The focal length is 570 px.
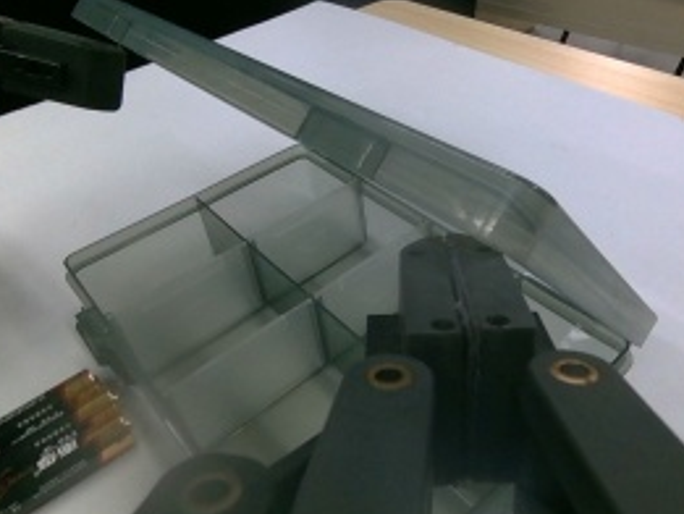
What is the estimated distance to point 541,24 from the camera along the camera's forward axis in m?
1.573

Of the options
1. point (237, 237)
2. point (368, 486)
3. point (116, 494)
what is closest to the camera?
point (368, 486)

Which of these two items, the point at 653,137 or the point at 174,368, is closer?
the point at 174,368

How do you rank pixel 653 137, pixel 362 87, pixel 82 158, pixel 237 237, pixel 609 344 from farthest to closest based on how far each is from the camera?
pixel 362 87 → pixel 82 158 → pixel 653 137 → pixel 237 237 → pixel 609 344

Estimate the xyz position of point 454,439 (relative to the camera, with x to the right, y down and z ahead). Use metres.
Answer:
(0.016, 0.025, 0.078)

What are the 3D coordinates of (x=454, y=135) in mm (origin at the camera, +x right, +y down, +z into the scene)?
(75, -81, 372)

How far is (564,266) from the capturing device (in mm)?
107

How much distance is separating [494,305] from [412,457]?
0.104ft

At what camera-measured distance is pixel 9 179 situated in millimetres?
400

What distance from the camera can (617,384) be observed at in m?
0.065

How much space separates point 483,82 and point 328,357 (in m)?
0.283

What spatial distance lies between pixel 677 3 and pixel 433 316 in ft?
5.174

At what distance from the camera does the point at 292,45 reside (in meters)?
0.519

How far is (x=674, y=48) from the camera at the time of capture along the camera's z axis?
1.349 meters

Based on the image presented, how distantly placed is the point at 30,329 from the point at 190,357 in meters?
0.089

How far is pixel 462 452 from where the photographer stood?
79 millimetres

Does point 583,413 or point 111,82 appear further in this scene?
point 111,82

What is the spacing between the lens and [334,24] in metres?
0.548

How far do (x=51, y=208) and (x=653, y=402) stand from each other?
0.348m

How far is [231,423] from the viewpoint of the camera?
219 millimetres

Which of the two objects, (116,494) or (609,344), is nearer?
(609,344)

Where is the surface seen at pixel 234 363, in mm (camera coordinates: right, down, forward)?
(-37, 37, 206)

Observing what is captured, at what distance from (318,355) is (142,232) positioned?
0.348 feet
